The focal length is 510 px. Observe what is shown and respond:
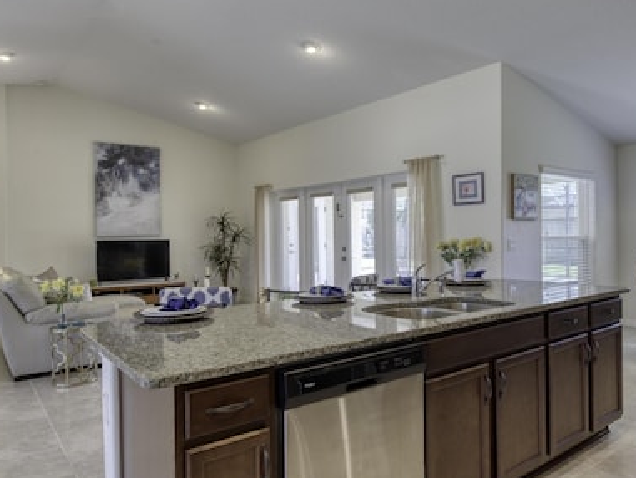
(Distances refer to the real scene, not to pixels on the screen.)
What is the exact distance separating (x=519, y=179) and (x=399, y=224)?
160 centimetres

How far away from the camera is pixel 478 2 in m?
3.77

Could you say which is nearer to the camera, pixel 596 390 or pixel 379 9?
pixel 596 390

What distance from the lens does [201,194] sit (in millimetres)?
8803

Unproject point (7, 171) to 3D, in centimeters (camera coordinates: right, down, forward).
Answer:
(-426, -93, 735)

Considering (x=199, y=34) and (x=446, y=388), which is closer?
(x=446, y=388)

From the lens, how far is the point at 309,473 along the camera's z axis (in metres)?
1.59

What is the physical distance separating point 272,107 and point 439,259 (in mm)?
3159

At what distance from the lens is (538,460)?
2.45 metres

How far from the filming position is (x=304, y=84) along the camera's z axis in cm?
593

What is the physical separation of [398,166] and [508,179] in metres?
1.43

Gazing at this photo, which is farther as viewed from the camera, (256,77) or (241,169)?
(241,169)

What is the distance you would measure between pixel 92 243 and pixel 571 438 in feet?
23.4

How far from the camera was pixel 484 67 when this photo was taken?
479 cm

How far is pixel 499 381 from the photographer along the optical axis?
7.32ft

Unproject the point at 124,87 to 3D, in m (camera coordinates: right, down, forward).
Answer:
(-2.66, -2.09, 7.28)

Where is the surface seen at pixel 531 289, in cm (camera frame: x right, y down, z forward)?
(134, 32, 311)

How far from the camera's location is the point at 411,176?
559 cm

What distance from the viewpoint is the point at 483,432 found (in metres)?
2.16

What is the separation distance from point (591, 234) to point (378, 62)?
3354 mm

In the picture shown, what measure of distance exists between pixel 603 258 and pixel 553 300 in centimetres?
431

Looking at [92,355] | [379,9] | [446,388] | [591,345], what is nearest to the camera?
[446,388]

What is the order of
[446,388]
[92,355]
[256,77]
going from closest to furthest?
[446,388] < [92,355] < [256,77]
